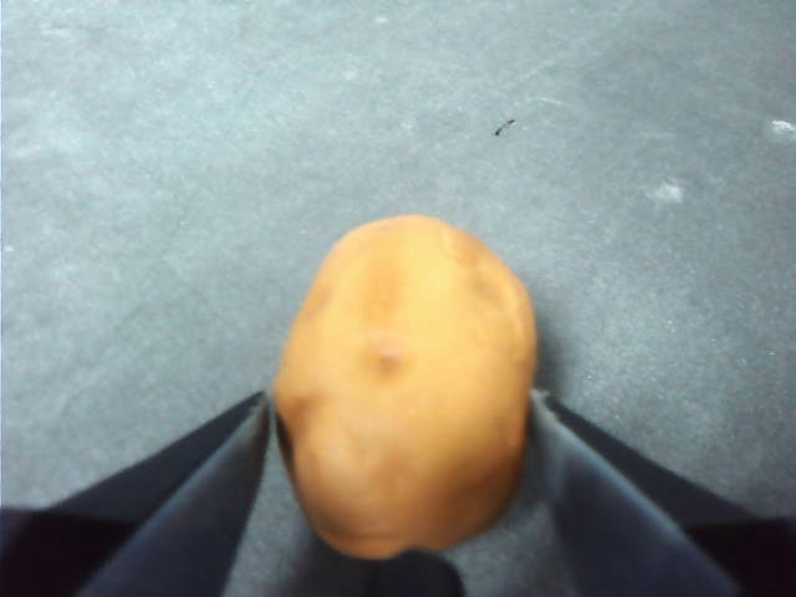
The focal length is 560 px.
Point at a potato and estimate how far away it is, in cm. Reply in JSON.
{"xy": [404, 379], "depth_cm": 11.0}
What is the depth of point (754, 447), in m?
0.155
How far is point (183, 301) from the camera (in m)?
0.191
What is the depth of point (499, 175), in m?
0.229
